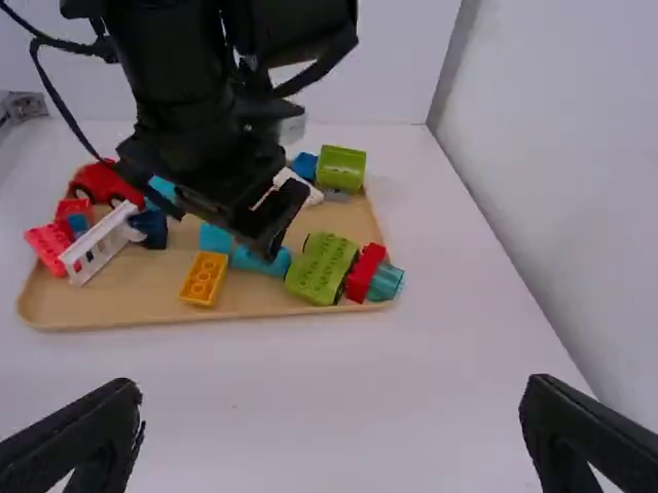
distance camera to the red car (cm): 47.9
gripper opening for the green block at pixel <341, 166> (cm): 6.5
deeper object, the green block at pixel <341, 166> vs the small yellow block at pixel <204, 279>: green block
the red block at pixel <357, 282> distance from lens (cm): 42.0
